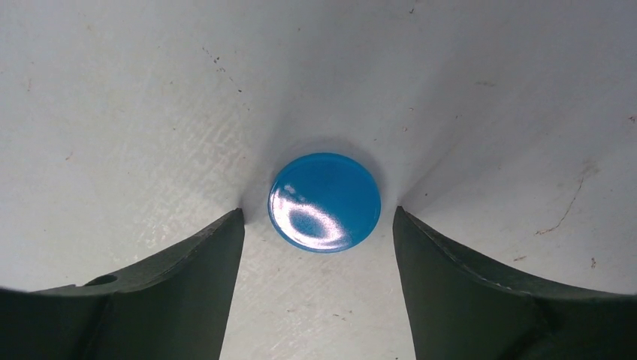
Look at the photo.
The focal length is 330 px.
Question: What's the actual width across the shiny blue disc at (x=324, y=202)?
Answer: 2.0 in

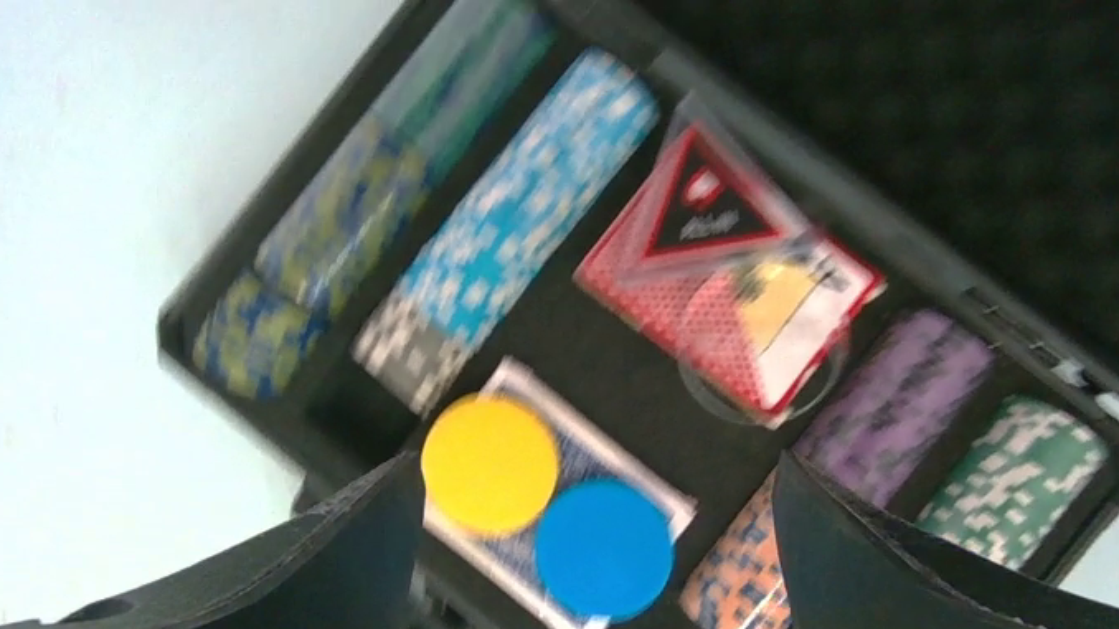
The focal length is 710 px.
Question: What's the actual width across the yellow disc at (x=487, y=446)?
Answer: 2.0 in

